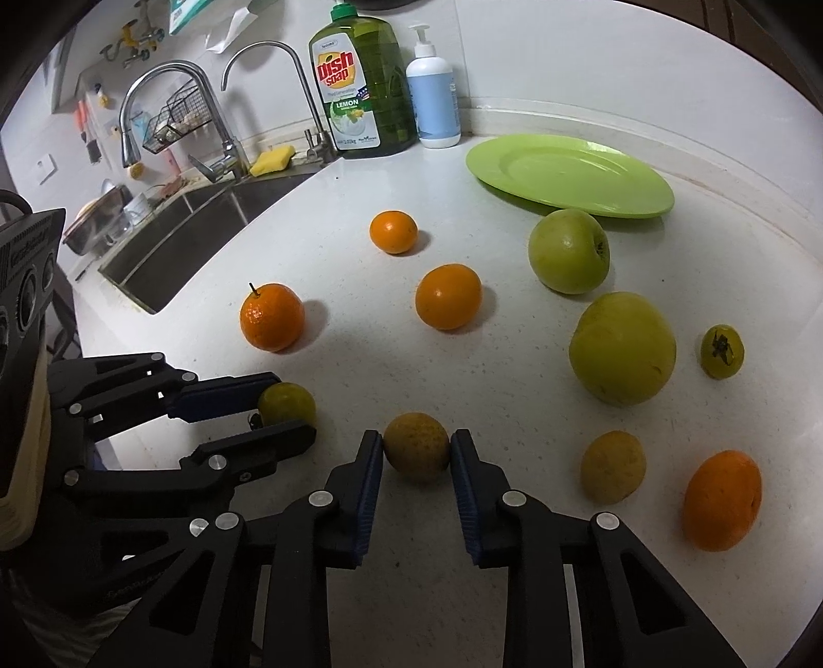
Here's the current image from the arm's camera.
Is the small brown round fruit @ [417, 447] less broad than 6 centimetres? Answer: Yes
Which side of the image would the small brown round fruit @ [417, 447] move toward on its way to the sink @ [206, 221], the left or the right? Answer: Left
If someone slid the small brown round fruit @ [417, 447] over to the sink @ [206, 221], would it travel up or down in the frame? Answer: Up
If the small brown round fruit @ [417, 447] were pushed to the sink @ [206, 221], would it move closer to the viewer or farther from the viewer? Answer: Farther
